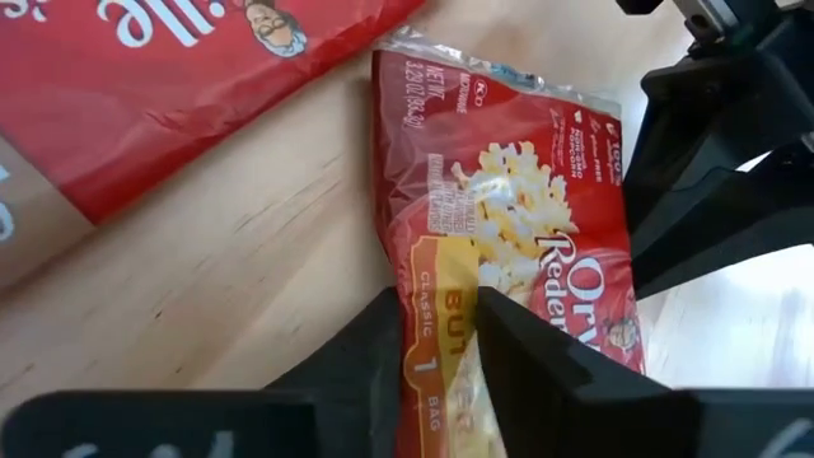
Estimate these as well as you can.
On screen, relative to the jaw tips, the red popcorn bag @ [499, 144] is higher.
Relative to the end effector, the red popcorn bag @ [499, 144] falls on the right.
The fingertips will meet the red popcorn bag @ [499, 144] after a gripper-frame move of 1.4 cm to the right, 3.9 cm up and 1.2 cm forward.
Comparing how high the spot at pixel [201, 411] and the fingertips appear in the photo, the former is lower.
